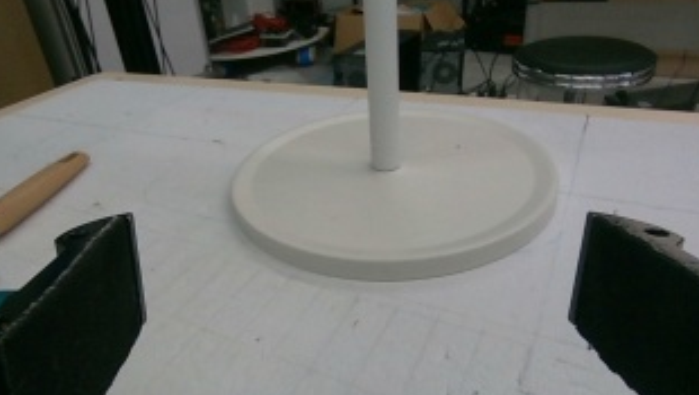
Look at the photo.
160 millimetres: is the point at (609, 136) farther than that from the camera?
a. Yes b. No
a.
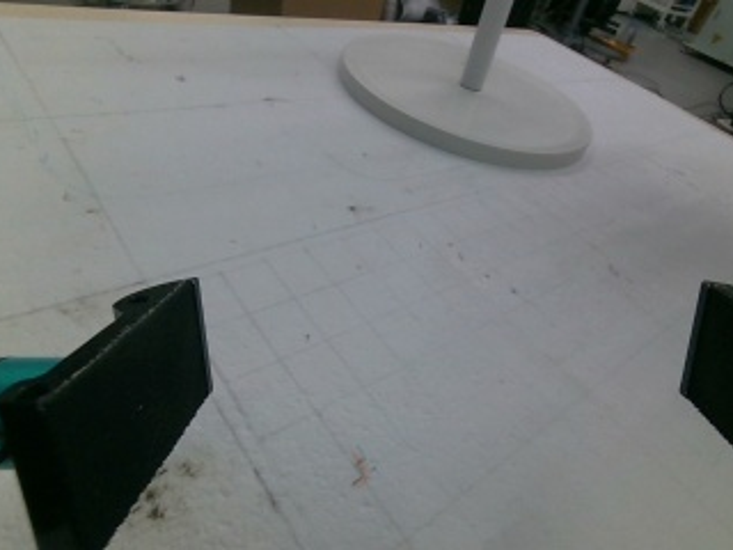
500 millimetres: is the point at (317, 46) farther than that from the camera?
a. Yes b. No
b.
